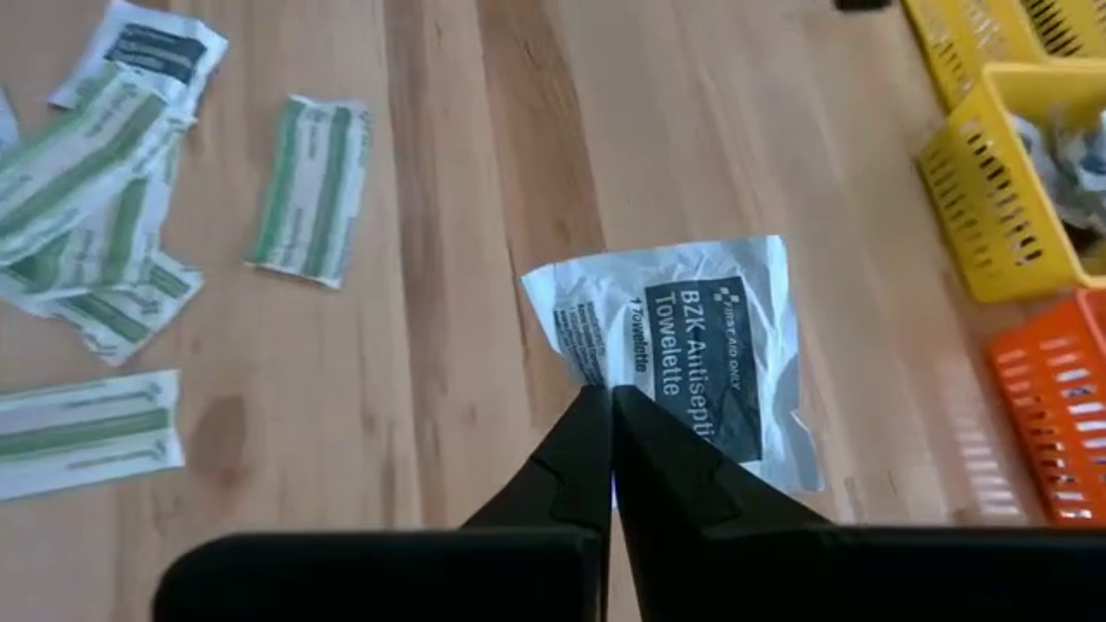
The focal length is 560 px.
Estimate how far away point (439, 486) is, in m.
0.204
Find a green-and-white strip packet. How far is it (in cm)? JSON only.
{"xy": [313, 197], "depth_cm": 22.7}
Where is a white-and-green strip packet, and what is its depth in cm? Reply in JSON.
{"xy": [75, 163], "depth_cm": 20.9}
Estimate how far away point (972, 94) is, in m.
0.266
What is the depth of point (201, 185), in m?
0.218
